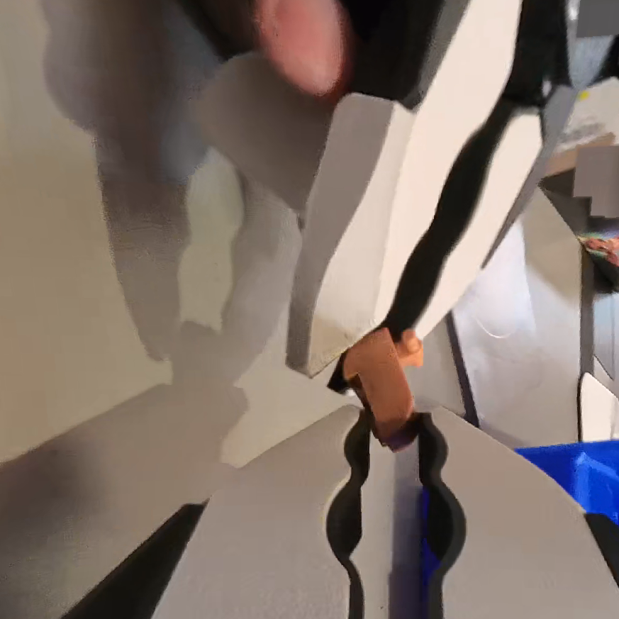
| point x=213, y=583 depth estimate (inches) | 3.0 |
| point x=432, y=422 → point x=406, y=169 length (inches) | 1.9 |
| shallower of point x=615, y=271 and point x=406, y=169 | point x=406, y=169 |
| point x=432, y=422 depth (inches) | 4.5 |
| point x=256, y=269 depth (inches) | 7.9 |
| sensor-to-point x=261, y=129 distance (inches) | 5.6 |
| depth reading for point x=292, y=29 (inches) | 4.9 |
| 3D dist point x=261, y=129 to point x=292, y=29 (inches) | 0.9 |
